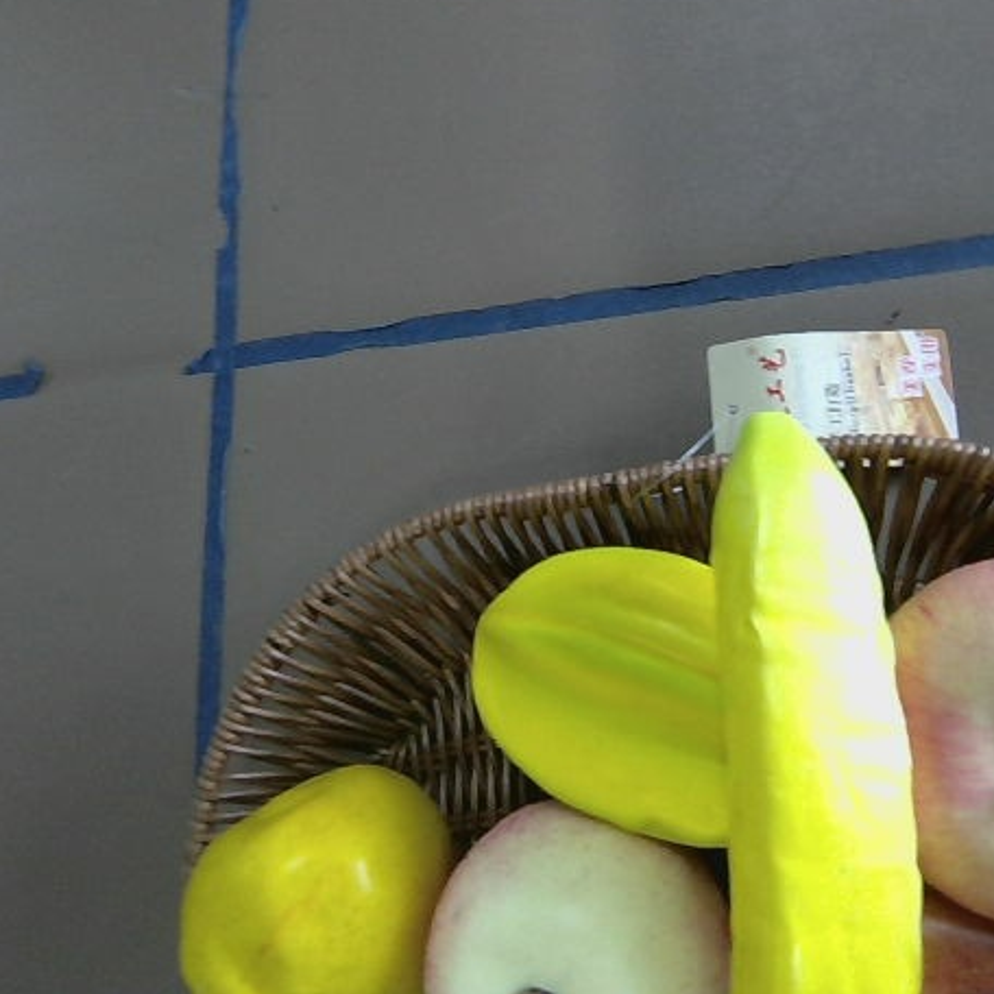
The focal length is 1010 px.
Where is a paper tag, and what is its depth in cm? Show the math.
Location: (838, 380)
Edges: (711, 396), (951, 380)
Size in pixels = sqrt((951 - 711)**2 + (396 - 380)**2) = 241 px
Physical size ~ 7.2 cm
Depth = focal length * physical size / size in pixels = 1010 * 7.2 / 241 = 30.2 cm
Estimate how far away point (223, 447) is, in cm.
38.2
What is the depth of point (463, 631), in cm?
32.5
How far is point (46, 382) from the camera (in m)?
0.414
